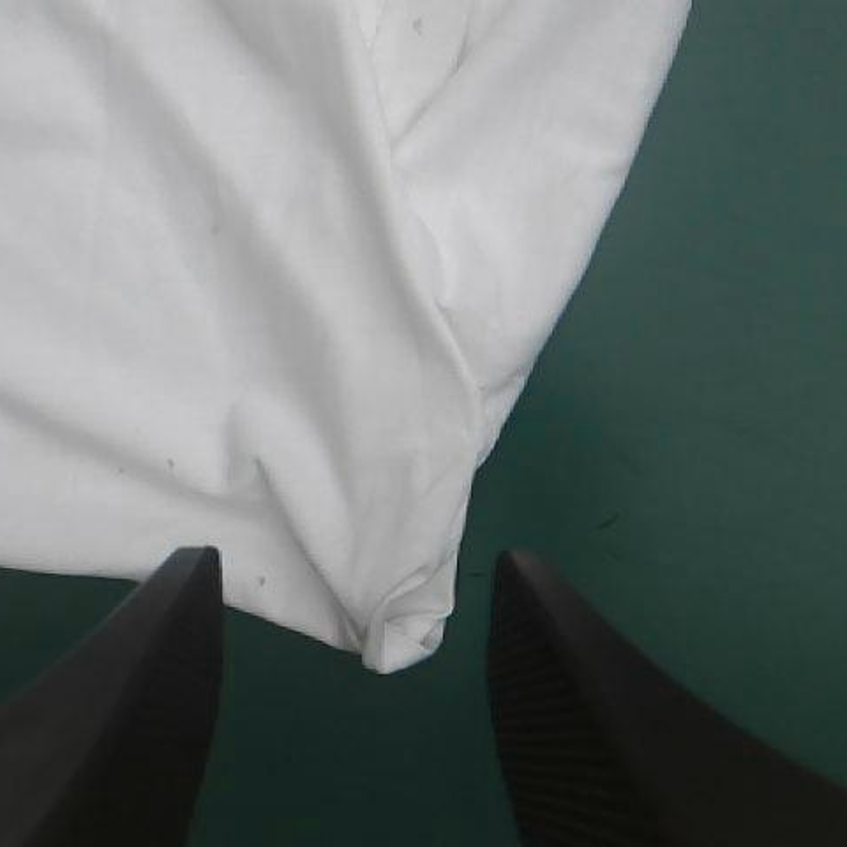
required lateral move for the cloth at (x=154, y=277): left
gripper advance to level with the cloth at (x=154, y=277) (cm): 17.9
